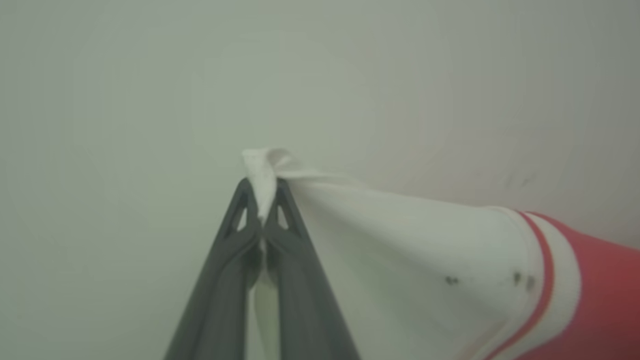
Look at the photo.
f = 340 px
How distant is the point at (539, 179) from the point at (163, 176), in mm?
252 millimeters
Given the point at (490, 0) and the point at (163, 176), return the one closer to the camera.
Pretty sure it's the point at (163, 176).
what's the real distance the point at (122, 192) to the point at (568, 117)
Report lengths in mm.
Just about 299 millimeters.
